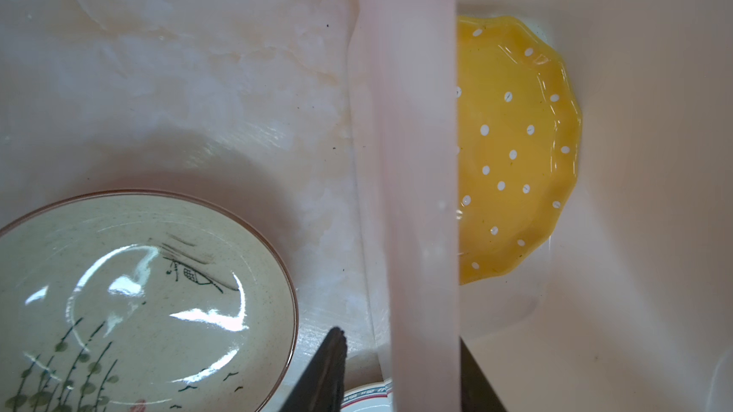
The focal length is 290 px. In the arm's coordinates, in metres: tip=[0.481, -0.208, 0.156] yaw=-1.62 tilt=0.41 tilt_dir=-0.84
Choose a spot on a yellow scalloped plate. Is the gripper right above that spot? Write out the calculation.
Yellow scalloped plate: at (516, 141)
Spot straight below the gripper: (336, 213)
Error right in the picture ≈ 0.151 m
Error up in the picture ≈ 0.052 m
Picture right, in the arm's axes = (cos(yaw), sin(yaw)) = (cos(-1.62), sin(-1.62)) = (-0.049, -0.999)
Picture up, in the arm's axes = (-sin(yaw), cos(yaw)) = (0.999, -0.049)
Move = error right · picture right + error up · picture up = 0.151 · (-0.049, -0.999) + 0.052 · (0.999, -0.049) = (0.045, -0.153) m
New position = tip + move = (0.481, -0.208) + (0.045, -0.153) = (0.526, -0.361) m
Distance to move = √(0.045² + (-0.153)²) = 0.159 m
Lined up (within 0.02 m)? 0.159 ≥ 0.02, so no
